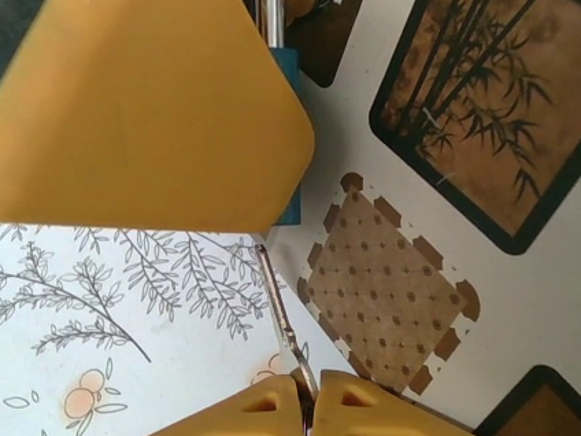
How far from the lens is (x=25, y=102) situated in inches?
1.71

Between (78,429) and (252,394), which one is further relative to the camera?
(78,429)

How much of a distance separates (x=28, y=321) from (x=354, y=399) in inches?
6.13

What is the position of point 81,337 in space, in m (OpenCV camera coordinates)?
(-0.073, 0.042, 0.192)

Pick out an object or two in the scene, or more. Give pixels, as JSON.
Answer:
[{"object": "thin key", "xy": [282, 311]}]

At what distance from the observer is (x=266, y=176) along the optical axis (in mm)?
70

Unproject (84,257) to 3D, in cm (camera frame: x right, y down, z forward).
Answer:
(-8.0, 1.5, 21.1)

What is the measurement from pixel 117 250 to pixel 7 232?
0.051 metres

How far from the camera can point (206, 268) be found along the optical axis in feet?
0.659

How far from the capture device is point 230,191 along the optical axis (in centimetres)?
6.6

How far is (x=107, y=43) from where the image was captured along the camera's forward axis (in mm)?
45

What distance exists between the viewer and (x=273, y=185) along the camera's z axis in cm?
7.2

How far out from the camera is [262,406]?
82 millimetres

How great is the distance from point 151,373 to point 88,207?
5.63 inches

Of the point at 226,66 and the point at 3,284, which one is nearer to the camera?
the point at 226,66

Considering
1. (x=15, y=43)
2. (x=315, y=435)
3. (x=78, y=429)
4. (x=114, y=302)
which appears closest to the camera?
(x=15, y=43)

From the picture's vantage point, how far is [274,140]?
68mm
